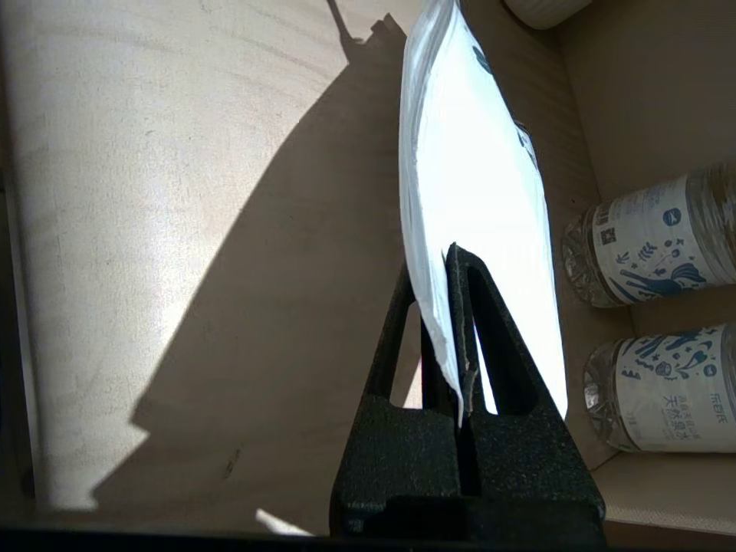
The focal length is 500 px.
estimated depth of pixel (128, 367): 15.8 cm
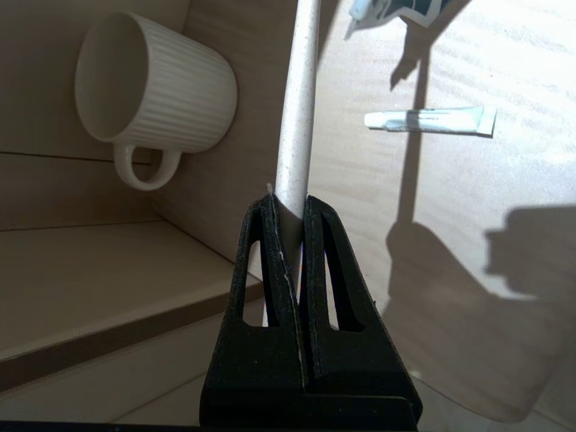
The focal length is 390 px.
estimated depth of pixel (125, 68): 27.7 cm
